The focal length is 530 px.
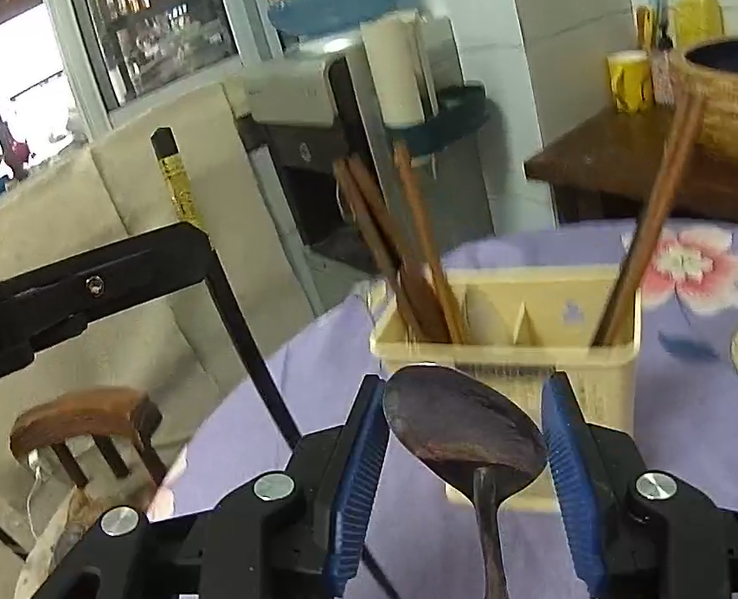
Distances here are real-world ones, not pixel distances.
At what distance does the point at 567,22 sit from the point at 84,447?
3.602 ft

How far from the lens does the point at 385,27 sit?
70.7cm

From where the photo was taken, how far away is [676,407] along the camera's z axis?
35.5 centimetres

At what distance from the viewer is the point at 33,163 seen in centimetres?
93.5

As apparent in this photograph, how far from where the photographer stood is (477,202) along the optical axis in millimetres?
1061

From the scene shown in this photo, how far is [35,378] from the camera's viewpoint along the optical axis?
939 millimetres

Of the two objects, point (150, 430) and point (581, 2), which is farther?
point (581, 2)

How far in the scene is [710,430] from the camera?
324mm

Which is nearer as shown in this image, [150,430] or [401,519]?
[401,519]

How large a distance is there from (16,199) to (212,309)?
1.602 ft

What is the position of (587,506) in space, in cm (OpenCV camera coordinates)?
(3.4, 3.4, 7.6)

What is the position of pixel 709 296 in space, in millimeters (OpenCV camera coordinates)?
(321, 2, 431)

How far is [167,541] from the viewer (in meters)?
0.081

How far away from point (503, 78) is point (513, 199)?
25.4cm

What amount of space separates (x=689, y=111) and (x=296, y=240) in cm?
104.5

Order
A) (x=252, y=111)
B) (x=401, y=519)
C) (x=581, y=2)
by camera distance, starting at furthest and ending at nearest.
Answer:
(x=252, y=111) > (x=581, y=2) > (x=401, y=519)

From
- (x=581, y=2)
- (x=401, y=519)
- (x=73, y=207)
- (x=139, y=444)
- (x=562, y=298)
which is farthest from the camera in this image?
(x=73, y=207)

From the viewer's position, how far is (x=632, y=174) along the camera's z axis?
69.1 cm

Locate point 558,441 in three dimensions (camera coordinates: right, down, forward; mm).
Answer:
(38, 30, 103)

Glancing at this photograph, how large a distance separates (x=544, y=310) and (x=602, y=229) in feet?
1.078

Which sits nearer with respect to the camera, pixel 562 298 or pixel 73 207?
pixel 562 298

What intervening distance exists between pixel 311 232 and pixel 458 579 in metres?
0.927

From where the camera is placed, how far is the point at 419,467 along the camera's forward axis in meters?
0.405
